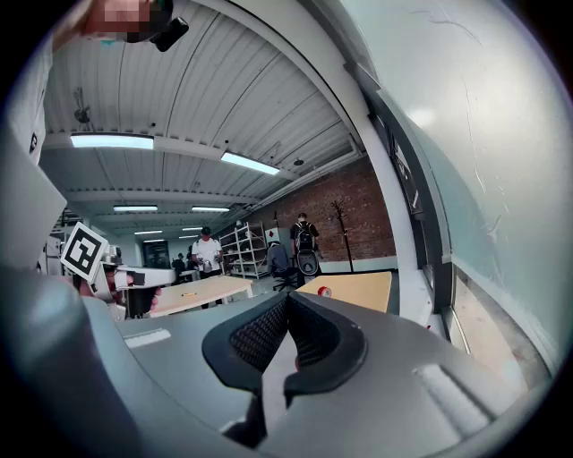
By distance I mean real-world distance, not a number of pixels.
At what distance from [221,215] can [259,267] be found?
8.572ft

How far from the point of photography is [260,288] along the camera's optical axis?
3319 mm

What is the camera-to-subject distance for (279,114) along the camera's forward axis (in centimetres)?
164.3

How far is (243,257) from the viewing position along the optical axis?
5.361 metres

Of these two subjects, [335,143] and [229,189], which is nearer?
[335,143]

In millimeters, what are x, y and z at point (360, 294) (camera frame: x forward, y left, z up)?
(619, -387, -365)

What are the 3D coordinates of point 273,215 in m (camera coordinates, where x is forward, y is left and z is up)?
(4.516, 0.471, 0.374)

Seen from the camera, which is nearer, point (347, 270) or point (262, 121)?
point (262, 121)

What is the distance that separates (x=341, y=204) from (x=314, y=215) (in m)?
0.774

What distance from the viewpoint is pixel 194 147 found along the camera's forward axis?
1712mm

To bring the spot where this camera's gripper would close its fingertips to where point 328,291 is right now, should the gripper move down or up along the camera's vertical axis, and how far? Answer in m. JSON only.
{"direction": "down", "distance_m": 0.305}

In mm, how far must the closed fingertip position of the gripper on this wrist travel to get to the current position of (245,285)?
1394

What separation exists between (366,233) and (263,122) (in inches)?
112.97

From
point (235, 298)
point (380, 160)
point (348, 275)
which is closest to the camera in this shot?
point (348, 275)

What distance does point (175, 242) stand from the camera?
476.9cm

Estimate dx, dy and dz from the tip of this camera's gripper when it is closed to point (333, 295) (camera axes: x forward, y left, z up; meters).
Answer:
(0.598, -0.273, -0.349)

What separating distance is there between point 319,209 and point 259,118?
244.8 centimetres

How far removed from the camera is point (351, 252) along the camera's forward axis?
114.95 inches

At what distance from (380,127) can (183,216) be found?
6.107 m

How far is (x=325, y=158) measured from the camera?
3122mm

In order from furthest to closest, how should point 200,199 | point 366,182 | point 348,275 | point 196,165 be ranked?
point 200,199 → point 366,182 → point 196,165 → point 348,275

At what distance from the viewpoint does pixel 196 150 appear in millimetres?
1739

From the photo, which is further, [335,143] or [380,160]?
[335,143]

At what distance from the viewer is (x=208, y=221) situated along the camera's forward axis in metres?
5.328

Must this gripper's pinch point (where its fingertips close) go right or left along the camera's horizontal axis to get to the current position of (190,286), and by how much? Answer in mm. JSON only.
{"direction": "left", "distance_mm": 1204}

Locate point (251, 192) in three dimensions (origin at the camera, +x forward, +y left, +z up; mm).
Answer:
(4331, 1210, 1116)

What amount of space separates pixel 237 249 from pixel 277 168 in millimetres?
3906
